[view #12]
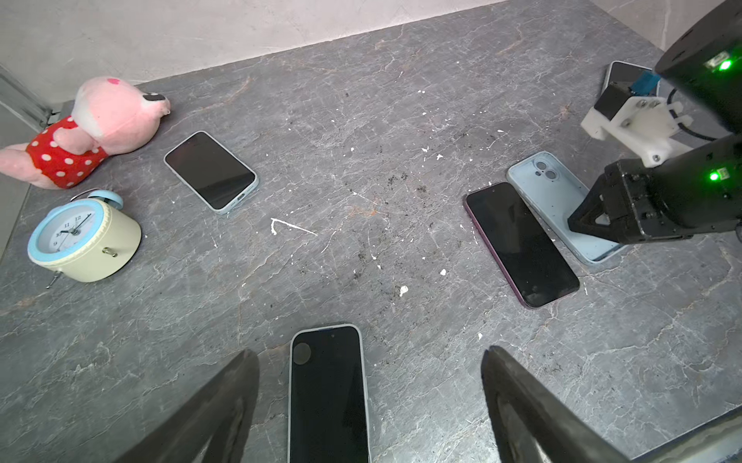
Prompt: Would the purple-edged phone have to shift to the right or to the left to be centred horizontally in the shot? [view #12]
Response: left

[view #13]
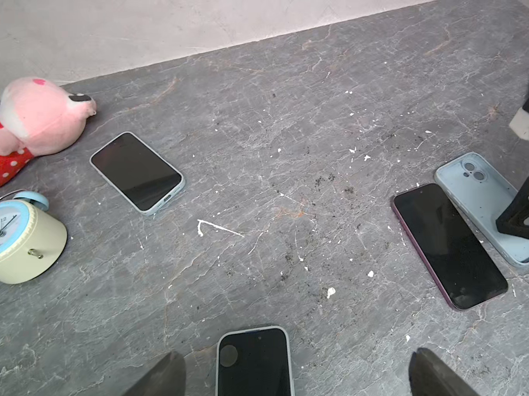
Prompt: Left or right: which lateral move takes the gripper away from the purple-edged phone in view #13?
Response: left

